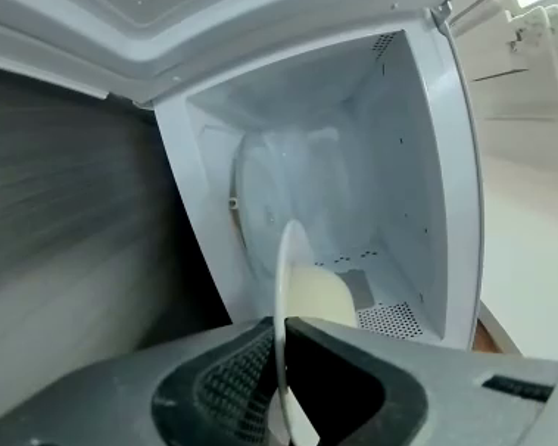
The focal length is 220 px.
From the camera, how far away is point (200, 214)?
0.181 m

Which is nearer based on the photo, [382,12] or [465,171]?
[382,12]

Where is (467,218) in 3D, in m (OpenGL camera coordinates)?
(0.149, 0.001, -0.147)

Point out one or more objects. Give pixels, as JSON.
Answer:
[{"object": "food", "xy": [323, 295]}]

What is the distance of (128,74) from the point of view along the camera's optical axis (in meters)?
0.109

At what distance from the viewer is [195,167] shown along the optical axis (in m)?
0.170

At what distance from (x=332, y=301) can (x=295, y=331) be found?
0.190 ft

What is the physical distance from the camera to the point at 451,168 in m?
0.138

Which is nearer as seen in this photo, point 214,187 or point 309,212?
point 214,187

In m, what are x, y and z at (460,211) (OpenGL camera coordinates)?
(0.141, 0.007, -0.147)

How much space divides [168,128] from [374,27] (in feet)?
0.570

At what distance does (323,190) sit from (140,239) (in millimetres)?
348

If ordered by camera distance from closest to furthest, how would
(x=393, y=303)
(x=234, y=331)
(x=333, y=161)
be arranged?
(x=234, y=331) → (x=393, y=303) → (x=333, y=161)

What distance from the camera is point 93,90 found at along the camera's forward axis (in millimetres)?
106

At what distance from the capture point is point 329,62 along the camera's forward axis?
16.0 centimetres

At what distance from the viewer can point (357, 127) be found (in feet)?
1.188

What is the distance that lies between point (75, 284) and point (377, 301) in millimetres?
310

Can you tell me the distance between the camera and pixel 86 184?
10.9 cm
